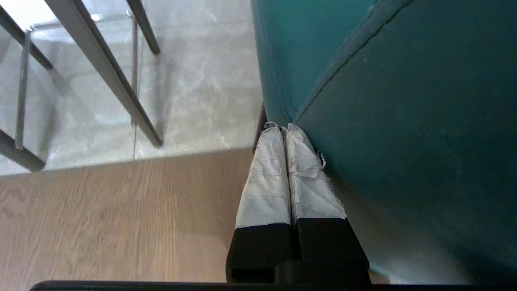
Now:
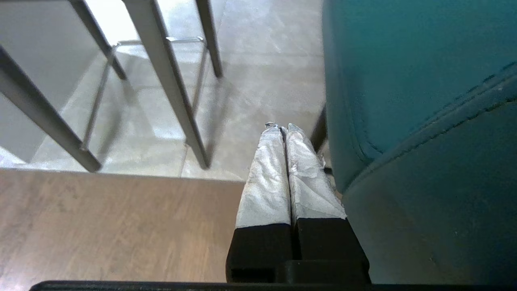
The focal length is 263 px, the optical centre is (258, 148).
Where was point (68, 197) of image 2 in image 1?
[13, 201]
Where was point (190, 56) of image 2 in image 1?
[121, 35]
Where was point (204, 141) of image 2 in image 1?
[152, 120]
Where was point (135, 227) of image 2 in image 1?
[96, 216]
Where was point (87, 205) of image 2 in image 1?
[38, 205]
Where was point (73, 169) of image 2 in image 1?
[11, 171]
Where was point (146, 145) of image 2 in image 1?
[91, 134]
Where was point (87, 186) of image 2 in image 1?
[33, 186]
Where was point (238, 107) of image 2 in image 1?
[182, 81]
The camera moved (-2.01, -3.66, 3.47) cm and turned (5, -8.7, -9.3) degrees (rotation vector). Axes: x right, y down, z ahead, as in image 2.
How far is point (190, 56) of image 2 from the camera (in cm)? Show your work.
Match in image 1: (121, 35)
Lens distortion: small
Corrected for the turn = (121, 35) rotated by (-5, 8.7, 9.3) degrees = (188, 51)
Parallax in y = 51 - 56 = -5 px, too small to triangulate
Depth ≈ 112.7 cm
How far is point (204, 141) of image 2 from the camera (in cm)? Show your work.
Match in image 1: (152, 120)
Lens distortion: small
Corrected for the turn = (152, 120) rotated by (-5, 8.7, 9.3) degrees = (200, 131)
Parallax in y = 131 - 141 = -10 px
Pixels from centre = 131 - 148 = -17 px
Depth = (focal length * move down - pixels from centre * move ahead) / parallax = (263 * (-3.66) - (-17) * 3.47) / (-10) = (-962.58 - (-58.99)) / (-10) = -903.59 / (-10) = 90.4 cm
